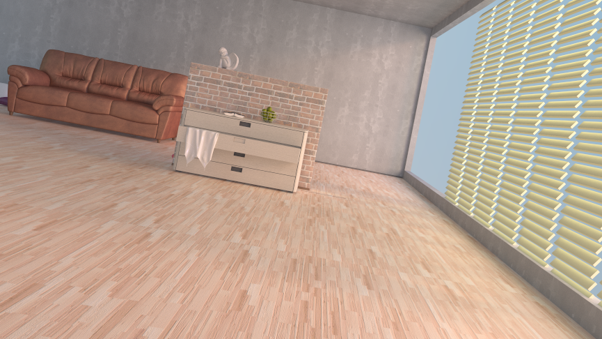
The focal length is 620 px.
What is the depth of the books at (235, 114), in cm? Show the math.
Edges: (223, 112), (244, 116)
Actual size ≈ 21.2 cm
Size in the image = √((244 - 223)² + (116 - 112)²) = 21 px
Distance = focal length · actual size / size in the image = 620 · 21.2 / 21 = 625.9 cm
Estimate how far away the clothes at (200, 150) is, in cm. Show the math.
Edges: (212, 130), (204, 168)
Actual size ≈ 35.1 cm
Size in the image = √((212 - 204)² + (168 - 130)²) = 39 px
Distance = focal length · actual size / size in the image = 620 · 35.1 / 39 = 558.0 cm
